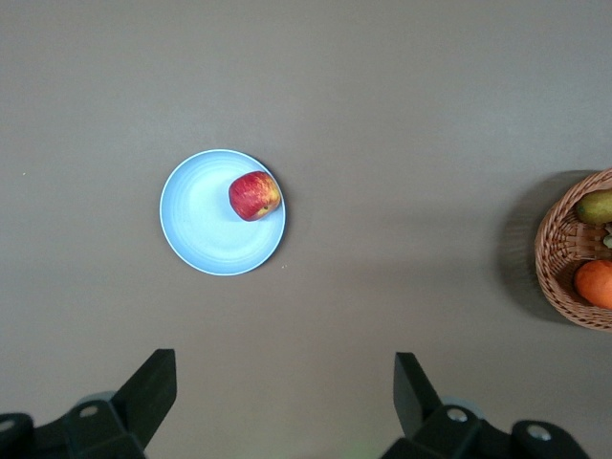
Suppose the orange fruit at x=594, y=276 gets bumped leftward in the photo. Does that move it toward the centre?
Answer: Yes.
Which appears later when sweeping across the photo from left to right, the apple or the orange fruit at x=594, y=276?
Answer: The orange fruit.
